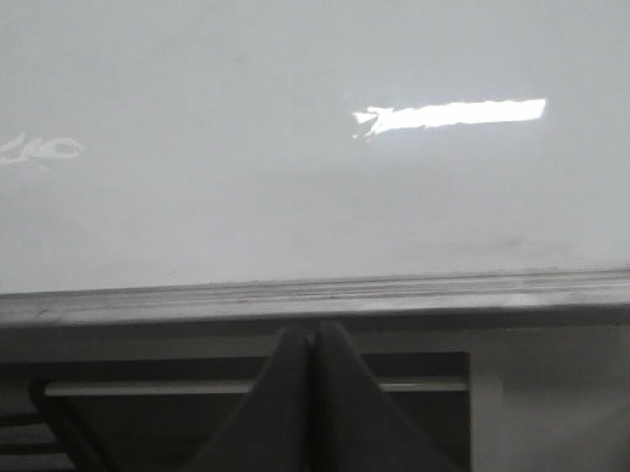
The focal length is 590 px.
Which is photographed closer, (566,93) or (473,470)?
(566,93)

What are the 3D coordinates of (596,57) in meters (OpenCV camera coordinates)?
(0.124, -0.079, 0.260)

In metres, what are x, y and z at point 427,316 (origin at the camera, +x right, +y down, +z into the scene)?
(0.055, 0.039, 0.292)

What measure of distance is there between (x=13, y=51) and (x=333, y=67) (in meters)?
0.17

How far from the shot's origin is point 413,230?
288 mm

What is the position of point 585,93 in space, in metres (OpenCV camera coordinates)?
(0.121, -0.064, 0.264)

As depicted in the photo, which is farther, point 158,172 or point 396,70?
point 158,172

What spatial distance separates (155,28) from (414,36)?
0.424 feet

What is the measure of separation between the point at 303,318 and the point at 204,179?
87 millimetres

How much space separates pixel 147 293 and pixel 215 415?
0.523 ft

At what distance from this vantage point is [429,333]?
13.45 inches

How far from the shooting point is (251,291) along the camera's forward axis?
306 millimetres

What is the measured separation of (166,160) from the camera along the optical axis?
12.02 inches

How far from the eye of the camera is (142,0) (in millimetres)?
294

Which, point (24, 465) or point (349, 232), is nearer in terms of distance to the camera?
point (349, 232)

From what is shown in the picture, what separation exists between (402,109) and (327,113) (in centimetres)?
3.6

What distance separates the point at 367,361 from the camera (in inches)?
14.71

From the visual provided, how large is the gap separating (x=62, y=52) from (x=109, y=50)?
27mm

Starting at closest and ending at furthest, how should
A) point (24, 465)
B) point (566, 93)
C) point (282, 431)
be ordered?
point (282, 431) < point (566, 93) < point (24, 465)

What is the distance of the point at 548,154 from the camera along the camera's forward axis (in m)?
0.27

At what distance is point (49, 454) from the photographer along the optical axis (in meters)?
0.48

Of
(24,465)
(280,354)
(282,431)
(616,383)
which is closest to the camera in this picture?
(282,431)

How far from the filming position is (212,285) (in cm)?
31.1
